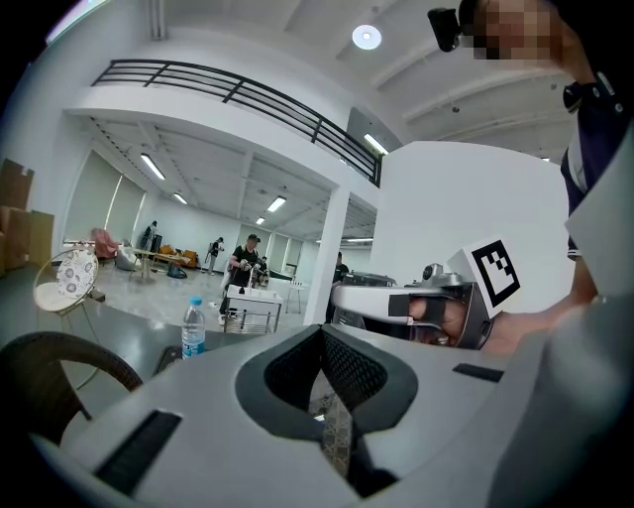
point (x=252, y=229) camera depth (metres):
5.3
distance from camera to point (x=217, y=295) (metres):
3.1
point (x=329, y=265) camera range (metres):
2.1
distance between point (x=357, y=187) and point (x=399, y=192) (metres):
0.8
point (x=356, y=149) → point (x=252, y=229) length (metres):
4.4
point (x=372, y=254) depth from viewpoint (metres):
2.5
